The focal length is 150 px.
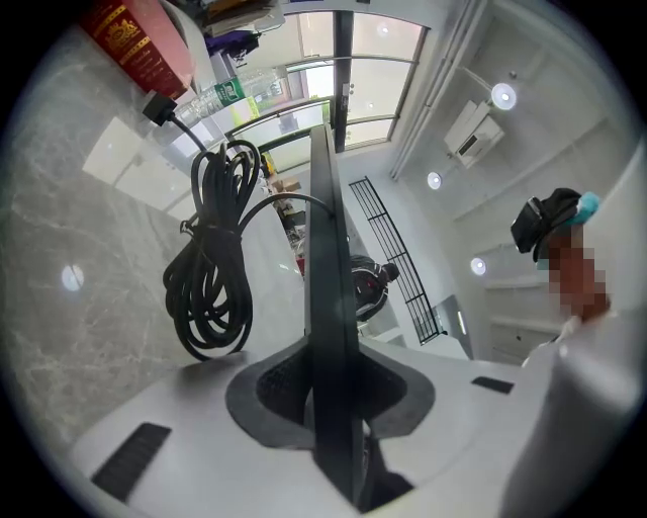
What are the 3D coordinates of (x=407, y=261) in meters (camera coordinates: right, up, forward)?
(2.712, -0.014, 4.715)

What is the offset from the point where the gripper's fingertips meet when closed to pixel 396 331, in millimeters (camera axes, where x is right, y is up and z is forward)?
(2219, -2162, 4213)

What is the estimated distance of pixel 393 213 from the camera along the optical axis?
5021mm

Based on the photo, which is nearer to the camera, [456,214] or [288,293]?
[288,293]

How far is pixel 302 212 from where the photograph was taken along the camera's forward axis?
390.0 cm

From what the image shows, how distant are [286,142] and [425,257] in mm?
5430

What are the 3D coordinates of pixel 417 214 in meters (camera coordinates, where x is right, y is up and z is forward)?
(3.355, 1.706, 5.036)

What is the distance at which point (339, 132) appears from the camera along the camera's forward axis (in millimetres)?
3288

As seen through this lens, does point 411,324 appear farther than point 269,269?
Yes

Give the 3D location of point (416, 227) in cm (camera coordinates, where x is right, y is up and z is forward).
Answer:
(322.3, 122.1, 495.7)

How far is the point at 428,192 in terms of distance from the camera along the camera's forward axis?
16.608 ft

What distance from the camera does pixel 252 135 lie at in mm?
2508

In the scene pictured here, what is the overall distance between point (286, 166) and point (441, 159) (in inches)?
198.21

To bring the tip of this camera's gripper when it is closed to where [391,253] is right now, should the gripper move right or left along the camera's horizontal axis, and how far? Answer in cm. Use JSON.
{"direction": "right", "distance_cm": 214.3}

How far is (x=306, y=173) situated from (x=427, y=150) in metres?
4.379

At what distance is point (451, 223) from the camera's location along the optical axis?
484.0 centimetres

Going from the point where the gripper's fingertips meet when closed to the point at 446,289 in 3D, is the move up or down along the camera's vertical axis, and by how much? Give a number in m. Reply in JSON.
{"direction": "down", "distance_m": 0.979}

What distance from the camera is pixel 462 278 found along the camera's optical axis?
4.611 meters

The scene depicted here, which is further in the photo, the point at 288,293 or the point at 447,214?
the point at 447,214

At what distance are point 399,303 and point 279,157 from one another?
5.329m

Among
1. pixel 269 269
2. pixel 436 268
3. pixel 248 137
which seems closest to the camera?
pixel 269 269

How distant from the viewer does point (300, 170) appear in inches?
151.35

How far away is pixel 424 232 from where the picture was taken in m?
4.927

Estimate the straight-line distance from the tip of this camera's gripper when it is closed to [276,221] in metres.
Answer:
0.777

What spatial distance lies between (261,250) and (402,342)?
208.52 inches

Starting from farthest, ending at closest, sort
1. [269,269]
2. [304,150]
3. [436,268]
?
[436,268] > [304,150] > [269,269]

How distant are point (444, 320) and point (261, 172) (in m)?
7.672
